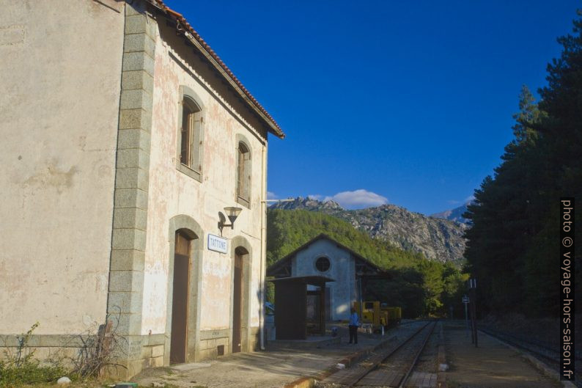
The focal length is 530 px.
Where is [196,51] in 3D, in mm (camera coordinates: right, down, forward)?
(-2147, -3241, 12016)

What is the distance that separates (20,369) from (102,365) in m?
1.34

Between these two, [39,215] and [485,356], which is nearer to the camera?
[39,215]

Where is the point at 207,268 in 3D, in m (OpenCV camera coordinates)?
(-1.98, 1.77, 12.47)

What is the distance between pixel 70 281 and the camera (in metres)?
9.28

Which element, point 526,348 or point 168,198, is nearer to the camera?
point 168,198

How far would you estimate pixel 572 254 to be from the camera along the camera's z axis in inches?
824

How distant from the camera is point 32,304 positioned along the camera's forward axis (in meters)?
9.34

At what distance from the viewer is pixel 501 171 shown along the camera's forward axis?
141ft

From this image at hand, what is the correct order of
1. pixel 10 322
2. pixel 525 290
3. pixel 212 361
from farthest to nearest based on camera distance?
pixel 525 290, pixel 212 361, pixel 10 322

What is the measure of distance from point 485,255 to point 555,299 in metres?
9.09

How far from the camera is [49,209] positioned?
31.7ft

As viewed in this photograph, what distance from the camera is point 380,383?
10.0m

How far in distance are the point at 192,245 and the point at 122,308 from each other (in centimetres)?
308

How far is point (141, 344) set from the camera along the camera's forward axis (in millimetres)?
9328

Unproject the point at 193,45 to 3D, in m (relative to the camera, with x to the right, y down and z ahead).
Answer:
(-2.15, -3.27, 11.59)

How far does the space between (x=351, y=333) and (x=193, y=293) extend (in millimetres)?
9341

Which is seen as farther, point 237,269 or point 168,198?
point 237,269

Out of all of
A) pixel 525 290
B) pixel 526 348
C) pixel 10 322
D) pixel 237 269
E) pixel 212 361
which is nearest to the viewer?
pixel 10 322

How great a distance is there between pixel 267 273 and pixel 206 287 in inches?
1036

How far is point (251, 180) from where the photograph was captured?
52.5 ft

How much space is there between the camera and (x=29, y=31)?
416 inches

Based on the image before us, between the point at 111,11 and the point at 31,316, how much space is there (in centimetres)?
588
